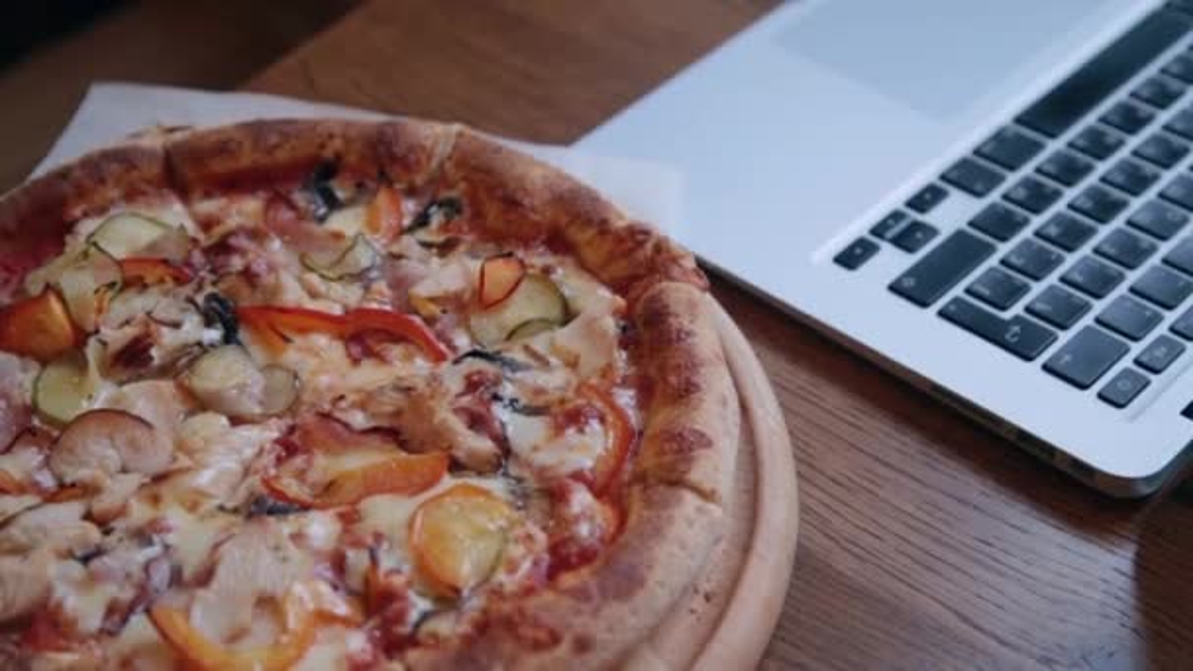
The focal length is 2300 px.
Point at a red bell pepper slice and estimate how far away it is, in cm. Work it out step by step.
Pixel: (338, 326)
Opposite edges: (238, 316), (446, 348)
Apparent span = sqrt((446 - 238)**2 + (348 - 316)**2) = 210 px
Real span ~ 7.4 cm
Depth = focal length * real span / apparent span = 2300 * 7.4 / 210 = 81.0 cm
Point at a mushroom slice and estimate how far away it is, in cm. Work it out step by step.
Pixel: (108, 448)
Opposite edges: (50, 454), (169, 442)
Apparent span = sqrt((169 - 50)**2 + (454 - 442)**2) = 120 px
Real span ~ 4.0 cm
Depth = focal length * real span / apparent span = 2300 * 4.0 / 120 = 76.7 cm
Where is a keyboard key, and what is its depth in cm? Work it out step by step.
Pixel: (942, 267)
Opposite edges: (899, 295), (984, 240)
Apparent span = sqrt((984 - 899)**2 + (295 - 240)**2) = 101 px
Real span ~ 3.7 cm
Depth = focal length * real span / apparent span = 2300 * 3.7 / 101 = 84.3 cm
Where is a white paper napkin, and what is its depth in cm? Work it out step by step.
Pixel: (240, 106)
Opposite edges: (81, 106), (681, 189)
Apparent span = sqrt((681 - 81)**2 + (189 - 106)**2) = 606 px
Real span ~ 24.8 cm
Depth = focal length * real span / apparent span = 2300 * 24.8 / 606 = 94.1 cm
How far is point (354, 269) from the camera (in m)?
0.831
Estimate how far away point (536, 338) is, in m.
0.801
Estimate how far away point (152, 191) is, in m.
0.869
